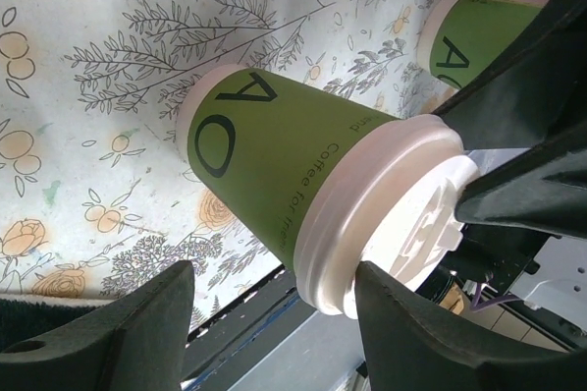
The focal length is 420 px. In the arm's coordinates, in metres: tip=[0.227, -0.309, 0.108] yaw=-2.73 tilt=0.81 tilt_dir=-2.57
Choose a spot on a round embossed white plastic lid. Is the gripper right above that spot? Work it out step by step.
Round embossed white plastic lid: at (379, 220)
Going straight down, the gripper lands at: (130, 151)
Offset right in the image ≈ 0.028 m
Offset up in the image ≈ 0.017 m (measured in the arm's xy plane; from this camera angle, the point appears below the landing spot)
Image right, in the arm's axes = (cos(yaw), sin(yaw)) = (cos(-2.73), sin(-2.73)) = (-0.916, -0.400)
Image up, in the arm's axes = (-sin(yaw), cos(yaw)) = (0.400, -0.916)
Move = offset right × image right + offset up × image up = 0.028 × (-0.916, -0.400) + 0.017 × (0.400, -0.916) = (-0.019, -0.027) m
Goal = tip + move = (0.227, -0.309) + (-0.019, -0.027) = (0.208, -0.336) m
Length of the move = √((-0.019)² + (-0.027)²) = 0.033 m
Lined up (within 0.02 m)? 0.033 ≥ 0.02, so no
